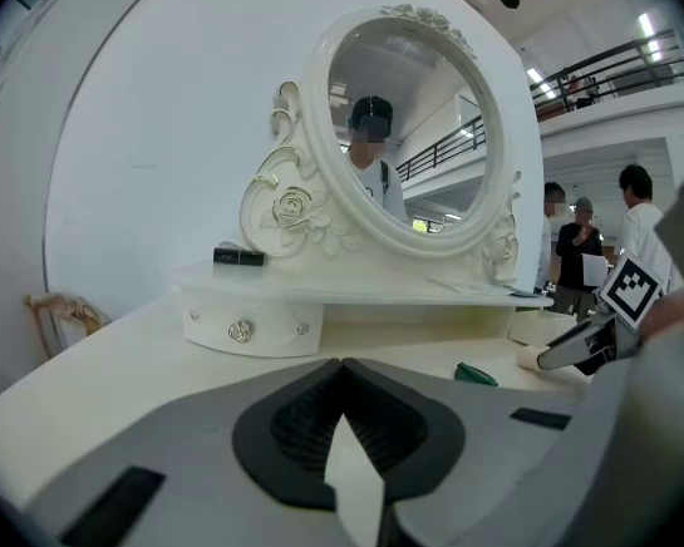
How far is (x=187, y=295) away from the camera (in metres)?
0.176

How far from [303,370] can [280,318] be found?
11.6cm

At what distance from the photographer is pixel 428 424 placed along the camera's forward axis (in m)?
0.048

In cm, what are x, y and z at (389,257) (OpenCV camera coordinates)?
(8.7, -2.8, 33.8)

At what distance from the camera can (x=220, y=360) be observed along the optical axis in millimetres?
180

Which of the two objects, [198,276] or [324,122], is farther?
[324,122]

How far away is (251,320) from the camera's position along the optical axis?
19.0 cm

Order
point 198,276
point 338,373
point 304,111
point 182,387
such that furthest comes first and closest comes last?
point 304,111 > point 198,276 > point 182,387 > point 338,373

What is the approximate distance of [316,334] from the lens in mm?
221

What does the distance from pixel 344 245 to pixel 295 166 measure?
0.505 ft

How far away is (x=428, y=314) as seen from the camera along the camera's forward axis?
0.377 metres

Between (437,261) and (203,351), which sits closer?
(203,351)

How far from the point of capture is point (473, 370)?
19.8 cm

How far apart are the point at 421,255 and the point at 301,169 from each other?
0.259m

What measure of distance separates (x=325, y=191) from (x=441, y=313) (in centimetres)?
34.1

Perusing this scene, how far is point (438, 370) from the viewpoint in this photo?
0.223 meters

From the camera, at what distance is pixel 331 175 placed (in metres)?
0.279

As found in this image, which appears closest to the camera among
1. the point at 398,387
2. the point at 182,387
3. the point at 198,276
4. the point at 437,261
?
the point at 398,387

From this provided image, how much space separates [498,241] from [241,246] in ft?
1.794

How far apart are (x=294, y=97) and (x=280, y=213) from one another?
208 mm

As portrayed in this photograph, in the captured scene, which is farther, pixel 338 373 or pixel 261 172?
pixel 261 172

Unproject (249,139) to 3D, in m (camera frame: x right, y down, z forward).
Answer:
(-0.153, -0.218, 0.250)

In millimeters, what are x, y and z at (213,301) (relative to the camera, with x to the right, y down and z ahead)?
(-135, 31, 178)
